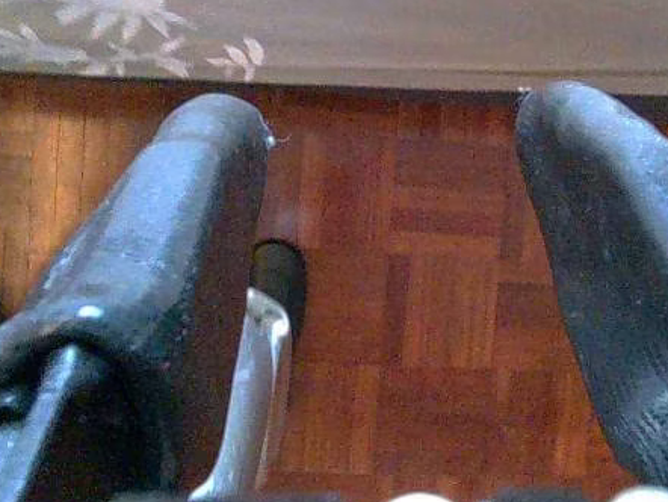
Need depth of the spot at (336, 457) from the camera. 0.750m.
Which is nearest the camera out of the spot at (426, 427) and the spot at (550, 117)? The spot at (550, 117).
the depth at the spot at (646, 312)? 0.062m.
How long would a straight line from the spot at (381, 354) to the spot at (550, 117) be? 0.650m.
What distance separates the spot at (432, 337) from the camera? 0.712m.
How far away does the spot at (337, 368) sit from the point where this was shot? 0.724m.
